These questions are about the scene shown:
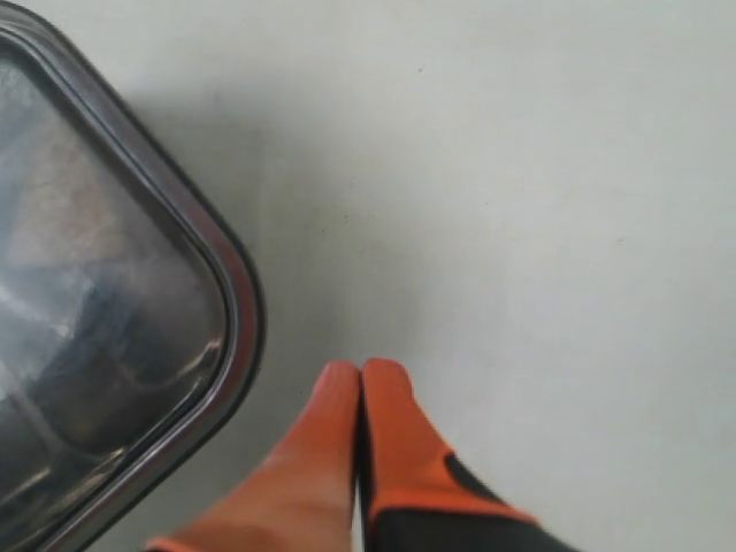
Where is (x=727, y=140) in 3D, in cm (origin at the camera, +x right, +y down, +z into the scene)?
(14.3, -4.4, 22.7)

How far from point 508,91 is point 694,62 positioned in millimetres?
73

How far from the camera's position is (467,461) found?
0.776 feet

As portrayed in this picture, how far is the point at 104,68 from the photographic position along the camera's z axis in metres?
0.234

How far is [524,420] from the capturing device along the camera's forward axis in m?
0.235

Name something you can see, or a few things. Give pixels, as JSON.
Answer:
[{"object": "lid", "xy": [108, 286]}]

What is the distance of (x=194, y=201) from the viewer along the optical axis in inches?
6.59

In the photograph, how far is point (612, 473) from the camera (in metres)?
0.234

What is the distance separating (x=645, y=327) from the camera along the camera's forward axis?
0.759 feet

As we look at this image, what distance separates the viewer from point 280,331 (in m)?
0.237

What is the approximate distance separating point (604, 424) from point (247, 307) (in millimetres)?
157

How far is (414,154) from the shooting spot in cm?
23.2

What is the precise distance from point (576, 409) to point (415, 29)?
0.168 meters

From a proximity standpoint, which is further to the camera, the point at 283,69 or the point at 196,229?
the point at 283,69

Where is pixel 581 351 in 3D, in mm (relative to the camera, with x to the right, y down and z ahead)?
(88, 41, 233)

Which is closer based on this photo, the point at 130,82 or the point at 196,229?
the point at 196,229

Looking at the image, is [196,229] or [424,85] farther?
[424,85]

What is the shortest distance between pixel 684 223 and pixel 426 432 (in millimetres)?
189
